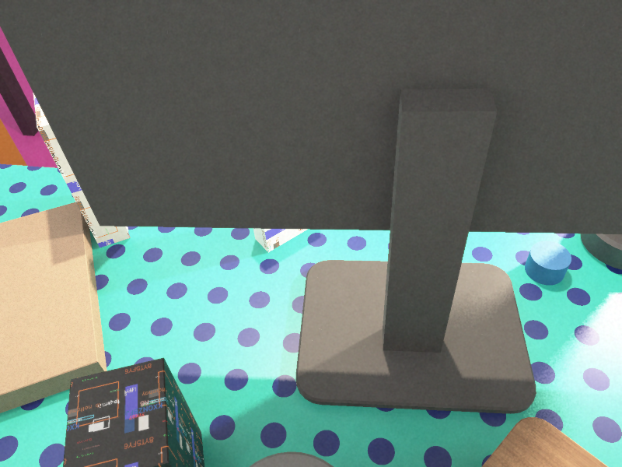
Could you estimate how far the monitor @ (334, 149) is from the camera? It's 14.5 inches away.
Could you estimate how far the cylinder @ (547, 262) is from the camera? It's 21.6 inches away.
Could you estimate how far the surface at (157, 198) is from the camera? It's 16.5 inches away.
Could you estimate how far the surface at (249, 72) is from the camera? It's 13.0 inches away.
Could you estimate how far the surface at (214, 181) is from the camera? It's 15.7 inches away.
